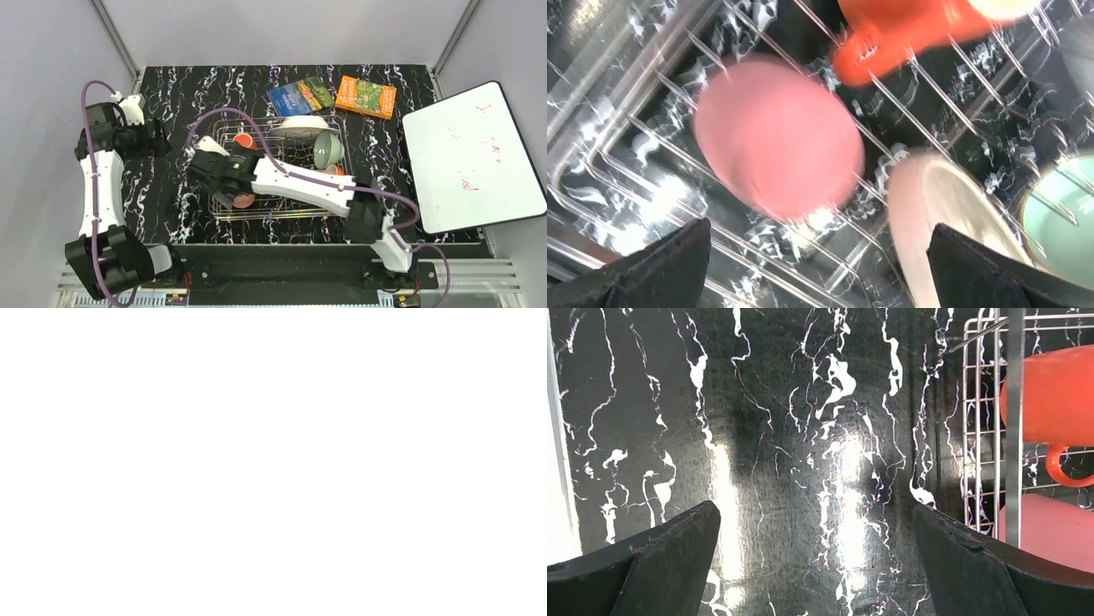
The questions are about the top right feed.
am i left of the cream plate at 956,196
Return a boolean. true
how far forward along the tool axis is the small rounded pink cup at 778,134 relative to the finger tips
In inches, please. 1.1 inches
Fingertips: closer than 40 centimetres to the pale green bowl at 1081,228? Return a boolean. true
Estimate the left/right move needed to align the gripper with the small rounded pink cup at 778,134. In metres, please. left by 0.014 metres
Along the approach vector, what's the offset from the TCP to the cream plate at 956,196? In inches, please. 2.9 inches
